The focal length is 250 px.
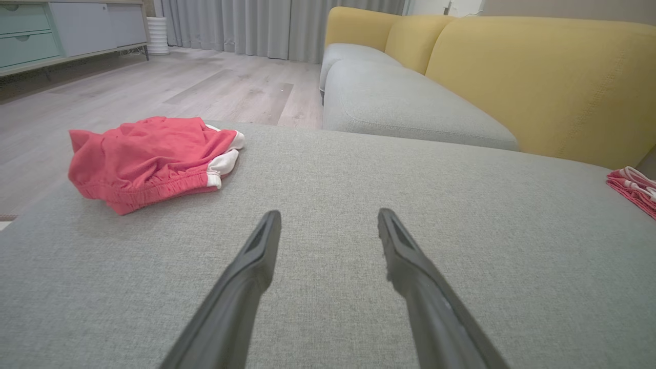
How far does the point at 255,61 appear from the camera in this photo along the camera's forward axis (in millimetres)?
3088

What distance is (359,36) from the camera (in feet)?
8.526

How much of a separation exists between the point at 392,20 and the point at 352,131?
2452 millimetres

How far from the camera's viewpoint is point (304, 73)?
2827mm

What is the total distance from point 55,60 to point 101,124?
871 millimetres

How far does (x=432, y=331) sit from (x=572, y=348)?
8.99 inches

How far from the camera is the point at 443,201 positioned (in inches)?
11.95

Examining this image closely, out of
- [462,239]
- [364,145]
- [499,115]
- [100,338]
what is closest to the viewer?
[100,338]

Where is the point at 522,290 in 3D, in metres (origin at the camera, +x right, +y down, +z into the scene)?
(0.175, 0.086, 0.218)

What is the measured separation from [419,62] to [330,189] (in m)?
1.705

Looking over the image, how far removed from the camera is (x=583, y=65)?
1.984ft

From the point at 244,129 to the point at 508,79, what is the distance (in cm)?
94.4

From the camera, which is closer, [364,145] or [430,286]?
[430,286]

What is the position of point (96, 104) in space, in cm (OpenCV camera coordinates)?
(-135.7, -53.5, 140.4)

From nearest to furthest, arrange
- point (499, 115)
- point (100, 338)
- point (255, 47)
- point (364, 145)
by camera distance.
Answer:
point (100, 338), point (364, 145), point (499, 115), point (255, 47)

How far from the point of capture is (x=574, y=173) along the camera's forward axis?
44.3 cm

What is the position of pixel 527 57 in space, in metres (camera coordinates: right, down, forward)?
(0.658, -0.455, 0.792)

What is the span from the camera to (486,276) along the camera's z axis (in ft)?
0.739

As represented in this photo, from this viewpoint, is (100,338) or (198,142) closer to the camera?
(100,338)

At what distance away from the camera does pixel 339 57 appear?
1.702 meters

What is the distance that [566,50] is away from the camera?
0.656m

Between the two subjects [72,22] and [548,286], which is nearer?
[548,286]

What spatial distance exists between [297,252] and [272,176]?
12.1cm
